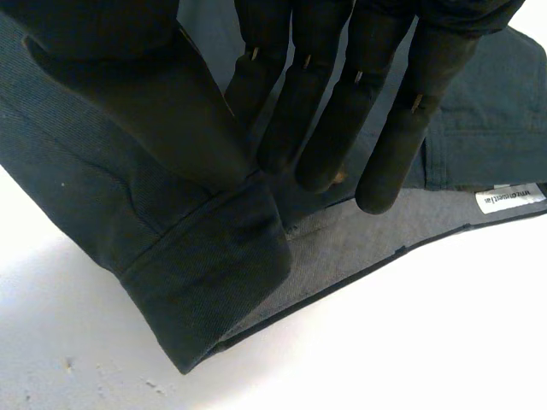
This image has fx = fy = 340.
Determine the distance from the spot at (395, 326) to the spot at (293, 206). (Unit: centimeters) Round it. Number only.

9

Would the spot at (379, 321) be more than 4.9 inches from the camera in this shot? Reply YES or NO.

YES.

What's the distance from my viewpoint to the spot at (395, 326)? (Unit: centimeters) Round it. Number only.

19

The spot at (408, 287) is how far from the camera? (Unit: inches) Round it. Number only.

8

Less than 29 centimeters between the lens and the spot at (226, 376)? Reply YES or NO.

YES.

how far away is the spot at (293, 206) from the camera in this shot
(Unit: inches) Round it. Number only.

8

